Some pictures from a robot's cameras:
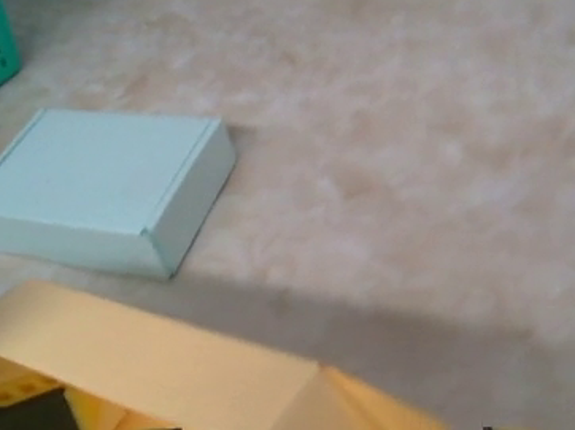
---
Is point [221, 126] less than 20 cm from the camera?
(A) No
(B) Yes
A

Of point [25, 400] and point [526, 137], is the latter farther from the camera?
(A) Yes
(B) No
A

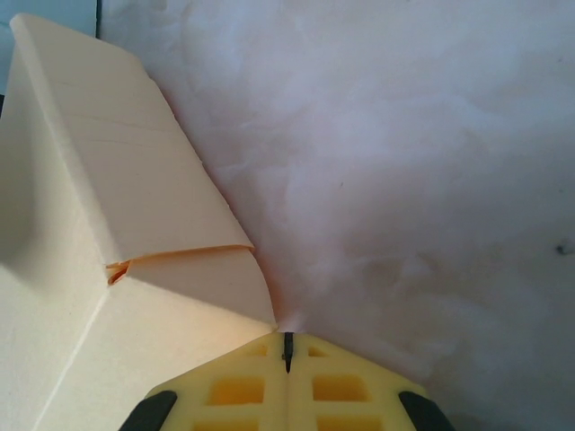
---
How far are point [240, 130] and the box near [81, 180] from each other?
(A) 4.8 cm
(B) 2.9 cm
A

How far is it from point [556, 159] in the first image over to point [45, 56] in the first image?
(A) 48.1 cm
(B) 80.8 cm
A

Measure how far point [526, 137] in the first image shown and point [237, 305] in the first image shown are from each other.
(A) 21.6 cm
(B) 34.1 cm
A

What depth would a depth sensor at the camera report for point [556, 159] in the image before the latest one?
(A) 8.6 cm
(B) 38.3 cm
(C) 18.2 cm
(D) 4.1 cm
B

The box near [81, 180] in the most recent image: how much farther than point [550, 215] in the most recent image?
2.2 cm.

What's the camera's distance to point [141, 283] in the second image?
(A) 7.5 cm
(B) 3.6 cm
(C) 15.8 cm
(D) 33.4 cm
A

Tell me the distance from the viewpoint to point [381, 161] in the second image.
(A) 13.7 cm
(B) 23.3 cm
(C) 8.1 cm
C

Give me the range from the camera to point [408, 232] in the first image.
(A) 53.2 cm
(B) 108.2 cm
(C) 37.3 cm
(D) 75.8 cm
C

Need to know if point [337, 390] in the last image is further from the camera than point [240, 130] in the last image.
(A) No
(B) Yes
A

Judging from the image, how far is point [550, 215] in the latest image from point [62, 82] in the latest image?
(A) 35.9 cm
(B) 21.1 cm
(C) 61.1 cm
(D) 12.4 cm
D

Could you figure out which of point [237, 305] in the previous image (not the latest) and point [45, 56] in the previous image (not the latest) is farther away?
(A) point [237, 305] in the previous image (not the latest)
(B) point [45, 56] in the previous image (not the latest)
B

